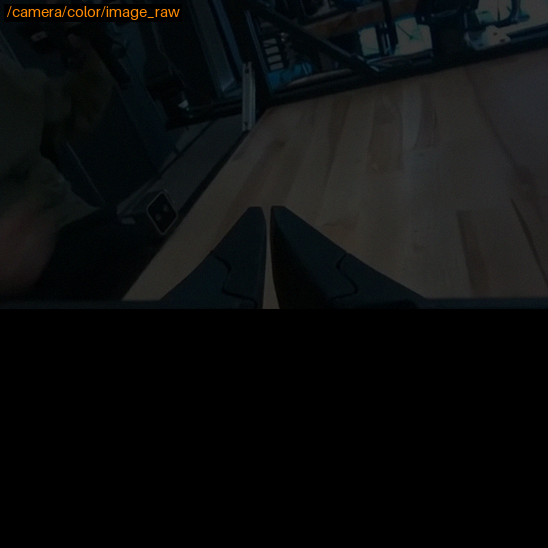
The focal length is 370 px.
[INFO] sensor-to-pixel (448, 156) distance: 43.1 centimetres.
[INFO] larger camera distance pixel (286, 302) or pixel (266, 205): Pixel (266, 205).
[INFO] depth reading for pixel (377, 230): 35.3 centimetres.
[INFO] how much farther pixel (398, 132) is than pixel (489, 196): 17.0 centimetres.
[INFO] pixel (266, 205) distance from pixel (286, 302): 36.5 centimetres.
